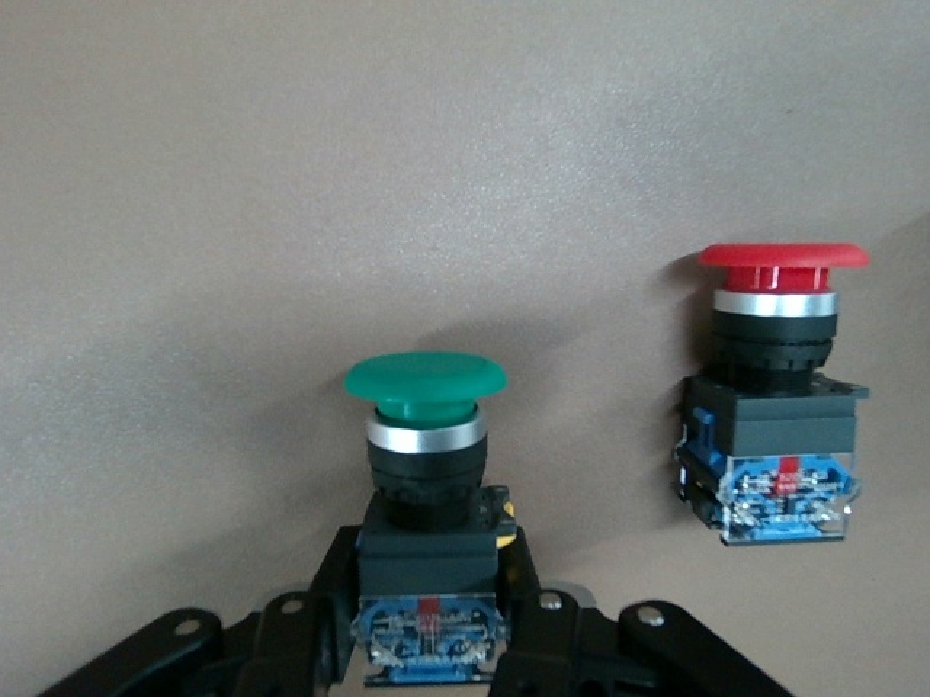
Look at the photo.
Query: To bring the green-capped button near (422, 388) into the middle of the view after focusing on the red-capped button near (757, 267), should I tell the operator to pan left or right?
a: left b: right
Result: a: left
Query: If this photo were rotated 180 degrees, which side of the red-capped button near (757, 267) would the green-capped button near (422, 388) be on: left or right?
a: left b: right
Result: b: right
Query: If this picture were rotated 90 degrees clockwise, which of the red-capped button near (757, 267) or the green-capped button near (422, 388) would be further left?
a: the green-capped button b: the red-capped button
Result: a: the green-capped button
